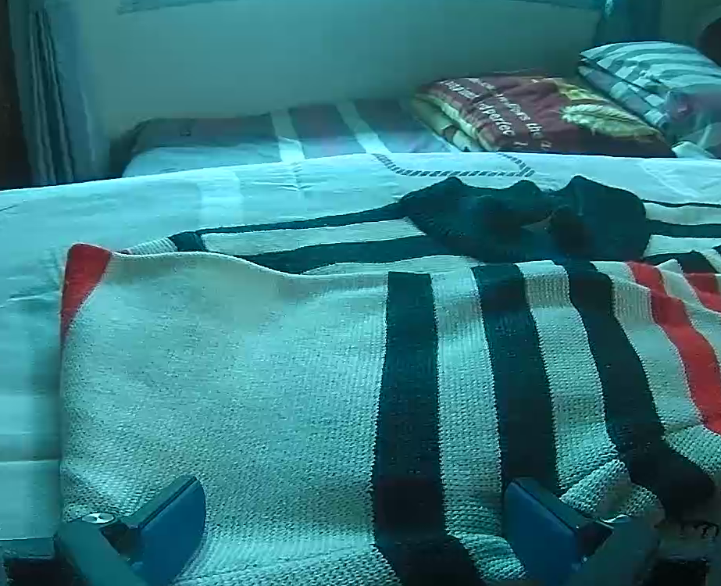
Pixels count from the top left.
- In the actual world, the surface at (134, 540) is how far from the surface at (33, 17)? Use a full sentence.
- Measured in 3D, the distance from the surface at (134, 540) to the surface at (33, 17) is 1634 millimetres.
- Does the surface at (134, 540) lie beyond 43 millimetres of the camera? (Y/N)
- Y.
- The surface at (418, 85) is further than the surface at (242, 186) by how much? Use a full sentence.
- The difference in camera distance, the surface at (418, 85) minus the surface at (242, 186), is 1334 millimetres.
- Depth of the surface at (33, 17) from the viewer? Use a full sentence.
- The distance from the camera to the surface at (33, 17) comes out to 1259 millimetres.
